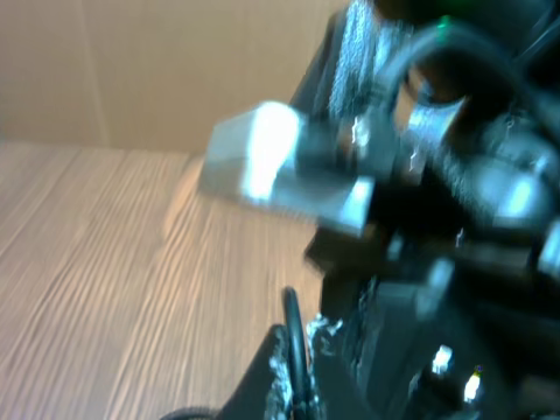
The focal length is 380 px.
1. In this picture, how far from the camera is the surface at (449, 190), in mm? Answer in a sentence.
From where the picture was taken, the surface at (449, 190) is about 106 mm away.
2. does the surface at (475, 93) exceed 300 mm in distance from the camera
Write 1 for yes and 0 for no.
0
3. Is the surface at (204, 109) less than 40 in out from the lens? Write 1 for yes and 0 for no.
1
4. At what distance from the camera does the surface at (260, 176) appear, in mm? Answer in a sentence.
The surface at (260, 176) appears at a camera distance of 91 mm.
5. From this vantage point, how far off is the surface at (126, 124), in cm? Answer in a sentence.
The surface at (126, 124) sits 75.0 cm from the camera.
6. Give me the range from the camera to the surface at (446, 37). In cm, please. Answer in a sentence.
Relative to the camera, the surface at (446, 37) sits at a depth of 11.3 cm.
